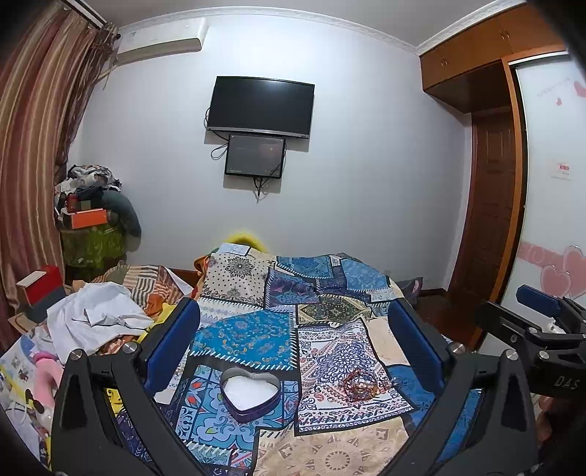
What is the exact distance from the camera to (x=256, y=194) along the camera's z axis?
158.6 cm

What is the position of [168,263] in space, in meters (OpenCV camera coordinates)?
(-1.006, 0.223, 1.602)

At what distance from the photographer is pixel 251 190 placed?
1.574 meters

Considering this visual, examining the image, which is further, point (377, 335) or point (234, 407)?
point (377, 335)

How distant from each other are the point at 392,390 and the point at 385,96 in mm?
1998

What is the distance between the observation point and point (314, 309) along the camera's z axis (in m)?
0.641

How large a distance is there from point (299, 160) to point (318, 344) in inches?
53.44

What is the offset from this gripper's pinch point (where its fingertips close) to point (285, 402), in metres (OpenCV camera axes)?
(-0.013, 0.240, 0.168)

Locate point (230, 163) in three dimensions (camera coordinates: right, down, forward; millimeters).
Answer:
(-428, -496, 1436)

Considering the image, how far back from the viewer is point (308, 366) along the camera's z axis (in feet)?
1.291

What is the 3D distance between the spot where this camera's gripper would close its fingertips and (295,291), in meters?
0.742

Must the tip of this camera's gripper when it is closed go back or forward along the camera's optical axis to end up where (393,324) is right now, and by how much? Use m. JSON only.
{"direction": "back", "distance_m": 0.030}

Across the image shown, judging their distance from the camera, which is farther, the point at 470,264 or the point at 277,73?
the point at 470,264

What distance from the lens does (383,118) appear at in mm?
1571

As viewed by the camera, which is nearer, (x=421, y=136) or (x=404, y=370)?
(x=404, y=370)

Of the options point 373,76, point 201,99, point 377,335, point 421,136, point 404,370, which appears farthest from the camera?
point 421,136

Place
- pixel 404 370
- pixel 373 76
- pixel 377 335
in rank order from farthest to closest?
pixel 373 76, pixel 377 335, pixel 404 370

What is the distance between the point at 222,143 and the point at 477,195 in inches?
91.36

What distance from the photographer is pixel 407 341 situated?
0.086m

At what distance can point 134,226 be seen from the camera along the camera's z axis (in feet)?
4.571

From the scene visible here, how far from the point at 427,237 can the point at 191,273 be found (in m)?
1.980

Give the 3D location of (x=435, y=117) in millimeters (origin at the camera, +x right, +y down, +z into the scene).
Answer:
(1355, -1132, 1619)

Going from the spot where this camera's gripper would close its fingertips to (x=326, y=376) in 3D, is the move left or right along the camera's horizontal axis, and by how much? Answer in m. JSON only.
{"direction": "right", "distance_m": 0.056}

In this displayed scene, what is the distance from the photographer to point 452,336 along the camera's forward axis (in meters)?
1.361

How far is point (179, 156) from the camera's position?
1.435 metres

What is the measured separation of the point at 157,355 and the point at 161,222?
5.750 ft

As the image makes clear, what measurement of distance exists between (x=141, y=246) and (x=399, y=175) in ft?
7.276
